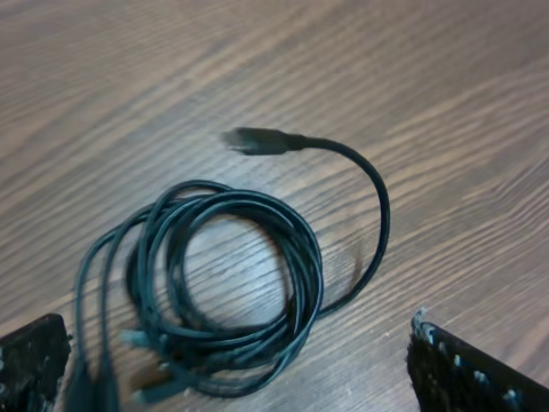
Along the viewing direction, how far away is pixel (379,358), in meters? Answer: roughly 0.236 m
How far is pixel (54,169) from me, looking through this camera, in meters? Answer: roughly 0.231 m
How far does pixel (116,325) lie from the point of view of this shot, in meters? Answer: roughly 0.215 m
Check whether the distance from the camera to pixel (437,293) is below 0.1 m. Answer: no
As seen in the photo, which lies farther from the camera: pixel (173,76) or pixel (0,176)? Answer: pixel (173,76)
